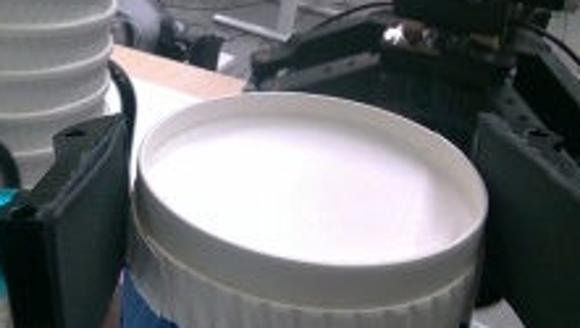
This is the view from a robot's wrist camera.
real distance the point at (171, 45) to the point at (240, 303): 198.0 cm
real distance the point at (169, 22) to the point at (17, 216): 205.4 cm
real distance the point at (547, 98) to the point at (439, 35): 4.3 cm
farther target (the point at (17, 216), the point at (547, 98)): the point at (547, 98)
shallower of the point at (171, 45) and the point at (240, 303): the point at (240, 303)
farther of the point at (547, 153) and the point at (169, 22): the point at (169, 22)
